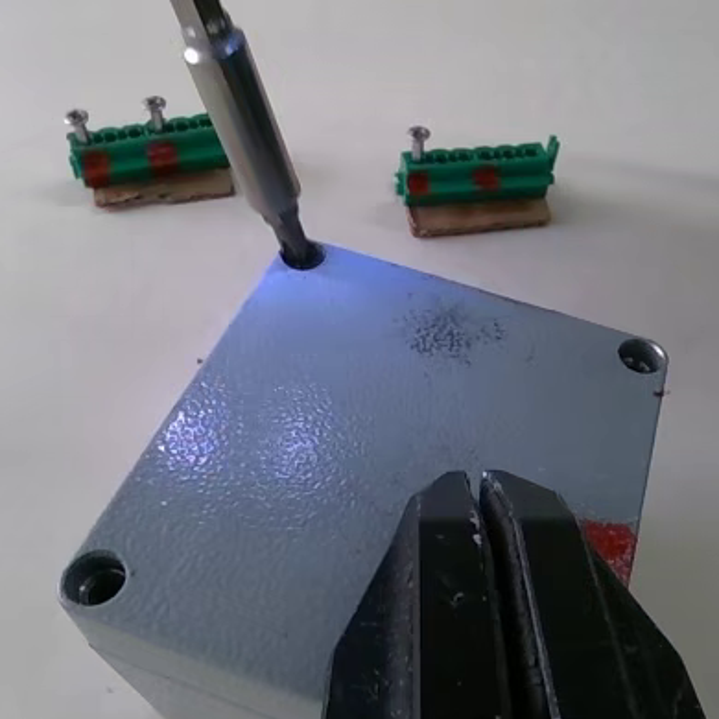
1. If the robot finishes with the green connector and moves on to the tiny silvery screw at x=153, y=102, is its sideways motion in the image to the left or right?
left
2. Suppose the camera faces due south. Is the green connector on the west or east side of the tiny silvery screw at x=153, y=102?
west
